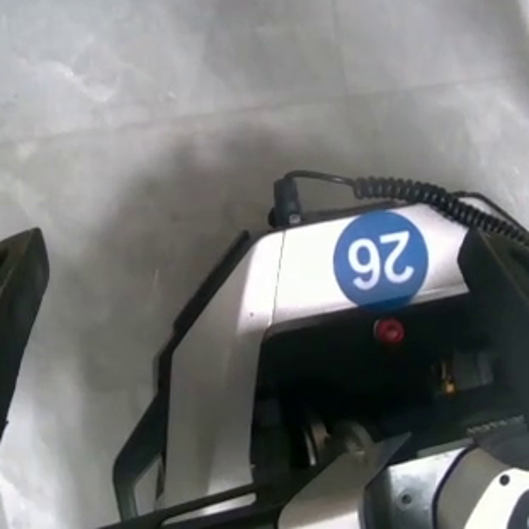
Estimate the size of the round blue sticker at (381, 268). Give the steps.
Physical size ≈ 9.0 cm
Endpoints: (381, 211), (381, 305)
Size in pixels = 305 - 211 = 94 px
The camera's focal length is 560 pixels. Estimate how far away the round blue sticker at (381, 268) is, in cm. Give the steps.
Depth = focal length · physical size / size in pixels = 560 · 9.0 / 94 = 53.6 cm
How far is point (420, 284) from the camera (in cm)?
54.1
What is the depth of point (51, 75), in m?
0.695
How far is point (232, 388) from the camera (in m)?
0.531
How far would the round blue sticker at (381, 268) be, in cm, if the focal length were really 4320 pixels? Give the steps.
Depth = focal length · physical size / size in pixels = 4320 · 9.0 / 94 = 413.6 cm
